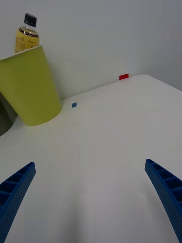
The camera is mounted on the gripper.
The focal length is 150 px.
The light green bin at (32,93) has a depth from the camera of 47.0 cm.
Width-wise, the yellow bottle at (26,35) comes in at 5.5 cm.
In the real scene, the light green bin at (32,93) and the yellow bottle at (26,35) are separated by 16.2 cm, point to point.
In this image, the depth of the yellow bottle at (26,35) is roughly 41.3 cm.
